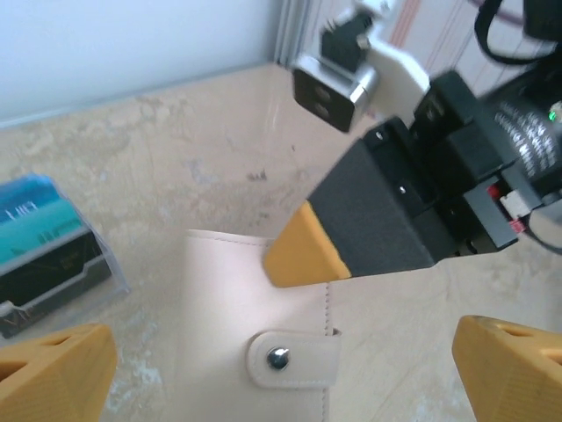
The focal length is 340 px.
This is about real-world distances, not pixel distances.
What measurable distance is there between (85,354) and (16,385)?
0.02 m

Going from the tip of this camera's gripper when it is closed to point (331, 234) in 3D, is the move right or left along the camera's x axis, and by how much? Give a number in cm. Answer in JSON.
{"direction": "right", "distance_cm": 2.1}

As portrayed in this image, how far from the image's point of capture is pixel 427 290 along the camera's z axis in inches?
15.45

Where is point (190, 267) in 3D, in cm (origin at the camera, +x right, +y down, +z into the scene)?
(-3.8, 2.6, 15.0)

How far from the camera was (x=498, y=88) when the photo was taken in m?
0.16

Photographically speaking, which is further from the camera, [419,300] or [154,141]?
[154,141]

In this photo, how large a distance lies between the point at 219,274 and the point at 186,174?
333 mm

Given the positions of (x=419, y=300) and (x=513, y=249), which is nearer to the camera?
(x=419, y=300)

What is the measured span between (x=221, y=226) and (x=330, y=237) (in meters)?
0.28

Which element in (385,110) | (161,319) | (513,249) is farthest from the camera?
(513,249)

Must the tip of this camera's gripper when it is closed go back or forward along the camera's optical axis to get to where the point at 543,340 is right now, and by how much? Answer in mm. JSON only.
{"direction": "back", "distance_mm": 19}

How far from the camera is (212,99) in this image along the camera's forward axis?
615 millimetres

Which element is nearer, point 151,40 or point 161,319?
point 161,319

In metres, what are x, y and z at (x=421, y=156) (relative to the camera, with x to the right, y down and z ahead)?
(0.060, -0.022, 0.143)

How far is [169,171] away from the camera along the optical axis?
456 mm

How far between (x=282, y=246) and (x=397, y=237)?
0.05m

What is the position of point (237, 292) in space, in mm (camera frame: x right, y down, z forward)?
(-17, 36, 149)

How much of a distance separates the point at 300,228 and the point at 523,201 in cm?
8.1

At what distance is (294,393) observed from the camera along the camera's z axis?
145mm

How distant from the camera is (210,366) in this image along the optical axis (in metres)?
0.14

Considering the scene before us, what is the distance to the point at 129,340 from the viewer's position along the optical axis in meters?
0.29

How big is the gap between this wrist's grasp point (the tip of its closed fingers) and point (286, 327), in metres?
0.06

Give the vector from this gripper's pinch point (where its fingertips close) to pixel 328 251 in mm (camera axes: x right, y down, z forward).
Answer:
(19, -18, 41)

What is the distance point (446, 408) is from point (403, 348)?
58 mm

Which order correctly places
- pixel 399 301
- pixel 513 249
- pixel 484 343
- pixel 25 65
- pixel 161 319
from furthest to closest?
pixel 25 65 > pixel 513 249 > pixel 399 301 > pixel 161 319 > pixel 484 343

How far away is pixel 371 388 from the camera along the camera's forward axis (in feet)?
0.99

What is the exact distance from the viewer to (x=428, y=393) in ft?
1.01
